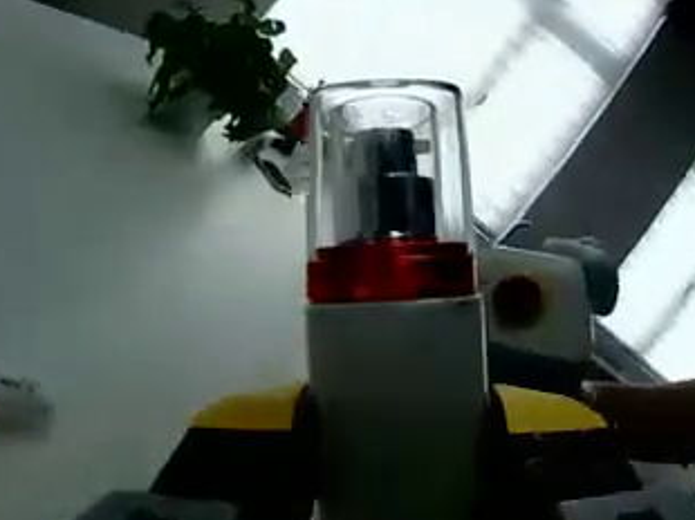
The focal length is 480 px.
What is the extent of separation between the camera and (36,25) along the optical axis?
2.765 feet

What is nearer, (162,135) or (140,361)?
(140,361)

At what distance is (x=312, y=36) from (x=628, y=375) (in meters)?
2.768

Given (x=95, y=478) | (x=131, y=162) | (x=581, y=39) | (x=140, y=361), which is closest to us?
(x=95, y=478)

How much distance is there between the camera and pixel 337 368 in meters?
0.095

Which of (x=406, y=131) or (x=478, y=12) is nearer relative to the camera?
(x=406, y=131)

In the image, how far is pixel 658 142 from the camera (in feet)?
7.228

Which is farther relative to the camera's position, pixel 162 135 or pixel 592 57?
pixel 592 57

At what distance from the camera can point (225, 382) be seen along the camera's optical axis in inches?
19.12

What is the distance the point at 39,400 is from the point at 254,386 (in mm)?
268

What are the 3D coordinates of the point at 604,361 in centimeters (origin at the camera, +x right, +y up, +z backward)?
(147.6, -65.6, -244.7)

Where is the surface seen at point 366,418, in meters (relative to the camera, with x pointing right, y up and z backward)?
(0.004, -0.032, -0.093)

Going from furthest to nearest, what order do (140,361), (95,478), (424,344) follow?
(140,361)
(95,478)
(424,344)

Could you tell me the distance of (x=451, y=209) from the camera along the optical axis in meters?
0.097

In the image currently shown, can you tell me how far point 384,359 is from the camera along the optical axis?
0.302 ft

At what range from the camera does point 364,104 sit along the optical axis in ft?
0.319

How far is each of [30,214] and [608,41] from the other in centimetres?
275.3

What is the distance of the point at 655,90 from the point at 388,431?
2.833 metres

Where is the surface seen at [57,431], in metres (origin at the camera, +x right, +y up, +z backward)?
(-0.216, -0.139, -0.292)

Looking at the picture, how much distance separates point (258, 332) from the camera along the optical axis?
2.007ft

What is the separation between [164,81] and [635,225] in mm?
2492

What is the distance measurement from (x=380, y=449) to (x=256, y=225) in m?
0.844

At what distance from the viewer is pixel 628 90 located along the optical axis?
7.084 feet
